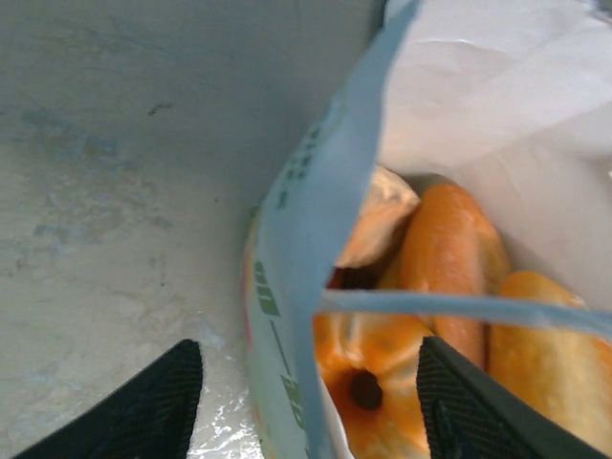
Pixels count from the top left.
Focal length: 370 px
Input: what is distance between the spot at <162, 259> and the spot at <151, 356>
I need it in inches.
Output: 3.0 in
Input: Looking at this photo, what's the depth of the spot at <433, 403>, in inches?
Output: 3.5 in
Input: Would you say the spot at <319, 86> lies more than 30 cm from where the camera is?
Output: Yep
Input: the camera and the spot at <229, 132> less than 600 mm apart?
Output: Yep
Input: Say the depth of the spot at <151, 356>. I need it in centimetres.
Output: 29.1 cm
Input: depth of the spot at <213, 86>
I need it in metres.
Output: 0.341 m
